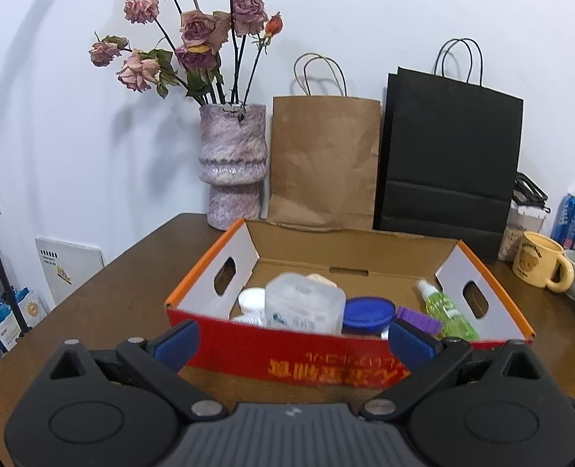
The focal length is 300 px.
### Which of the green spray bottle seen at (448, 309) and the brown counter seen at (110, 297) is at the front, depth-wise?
The green spray bottle is nearer.

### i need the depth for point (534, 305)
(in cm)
Depth: 34.7 centimeters.

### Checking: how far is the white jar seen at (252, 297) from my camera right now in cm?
It's roughly 33.9 centimeters from the lens.

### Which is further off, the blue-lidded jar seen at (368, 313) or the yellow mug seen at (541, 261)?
The yellow mug is farther.

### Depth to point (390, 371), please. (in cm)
I'd estimate 21.6 centimeters.

